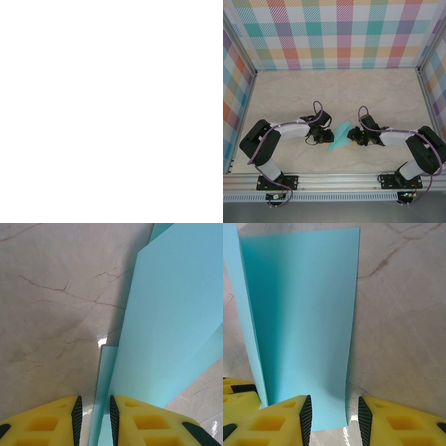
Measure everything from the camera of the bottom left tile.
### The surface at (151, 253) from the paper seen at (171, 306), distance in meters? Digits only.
0.028

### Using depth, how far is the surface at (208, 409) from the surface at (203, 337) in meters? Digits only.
0.079

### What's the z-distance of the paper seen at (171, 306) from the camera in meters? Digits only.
0.093

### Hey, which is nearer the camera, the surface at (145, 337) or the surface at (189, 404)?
surface at (145, 337)

